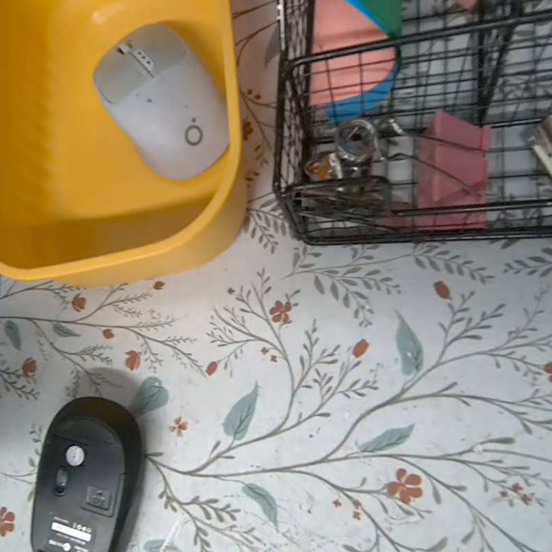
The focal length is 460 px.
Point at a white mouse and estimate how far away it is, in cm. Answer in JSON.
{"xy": [159, 93], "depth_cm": 27.2}
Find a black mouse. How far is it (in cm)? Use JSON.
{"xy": [90, 467], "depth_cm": 25.8}
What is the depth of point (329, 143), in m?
0.27
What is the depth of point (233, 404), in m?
0.27
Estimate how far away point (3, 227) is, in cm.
28.0
